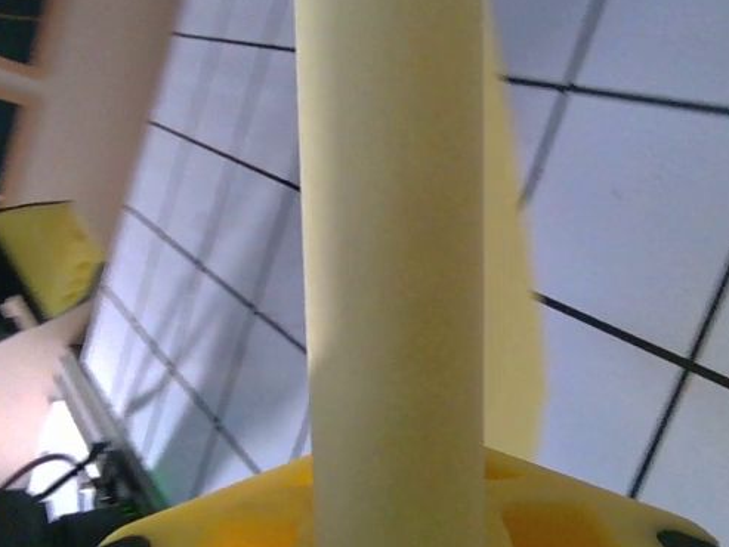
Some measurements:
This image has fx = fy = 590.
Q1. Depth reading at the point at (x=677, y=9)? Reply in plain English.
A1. It's about 9.6 inches away.

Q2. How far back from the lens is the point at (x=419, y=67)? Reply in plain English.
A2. Roughly 1.9 inches from the viewpoint.

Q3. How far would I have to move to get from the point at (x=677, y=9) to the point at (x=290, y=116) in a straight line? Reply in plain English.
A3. They're about 11.3 inches apart.

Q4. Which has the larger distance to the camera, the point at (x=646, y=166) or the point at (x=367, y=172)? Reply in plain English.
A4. The point at (x=646, y=166) is further away.

